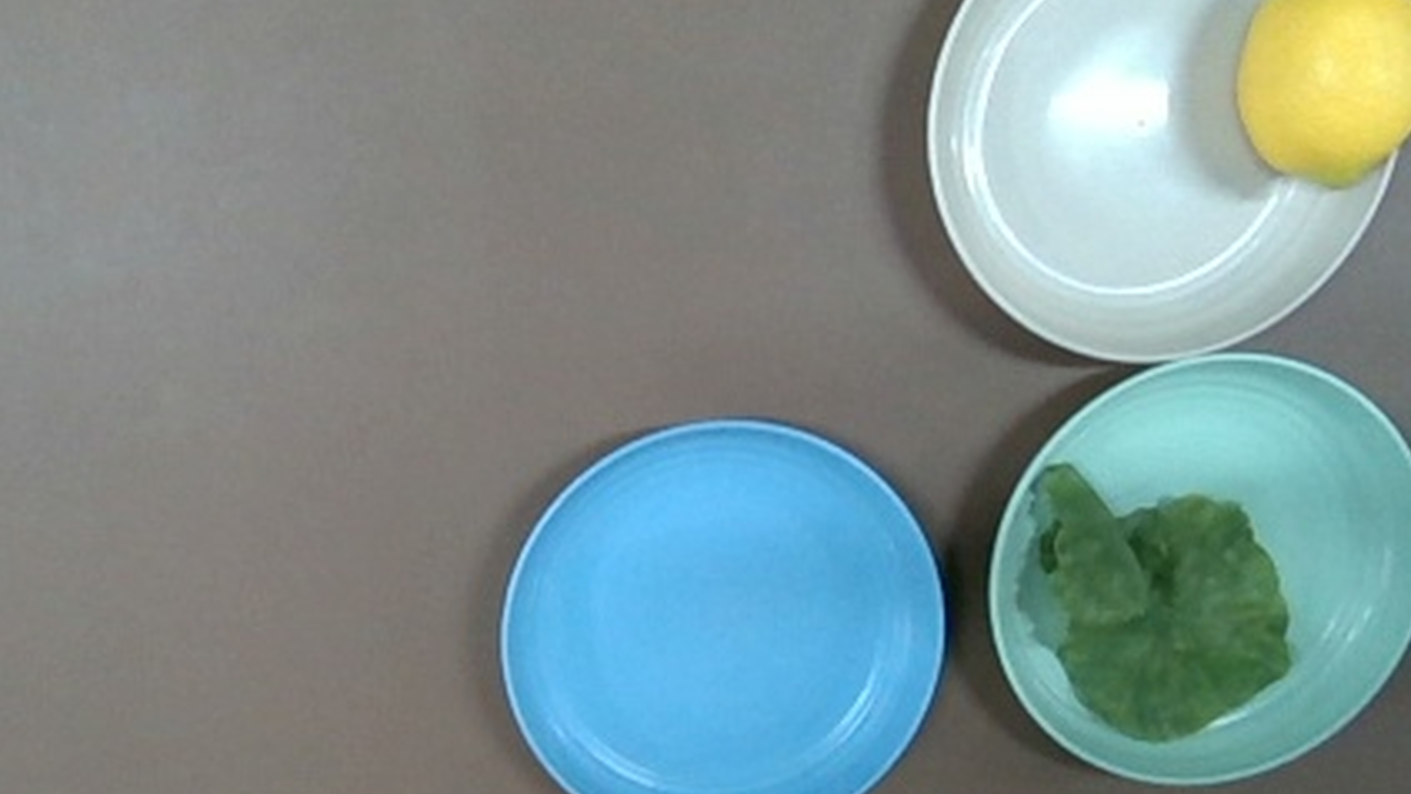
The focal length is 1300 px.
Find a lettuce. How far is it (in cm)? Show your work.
Location: (1169, 595)
Edges: (1063, 612), (1275, 567)
Apparent span = sqrt((1275 - 1063)^2 + (612 - 567)^2) = 217 px
Real span ≈ 9.9 cm
Distance from the camera = focal length * real span / apparent span = 1300 * 9.9 / 217 = 59.3 cm
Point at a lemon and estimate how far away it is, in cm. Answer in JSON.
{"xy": [1332, 78], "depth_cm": 49.2}
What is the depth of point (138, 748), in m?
0.610
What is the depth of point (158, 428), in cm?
57.9
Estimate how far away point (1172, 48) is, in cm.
54.2
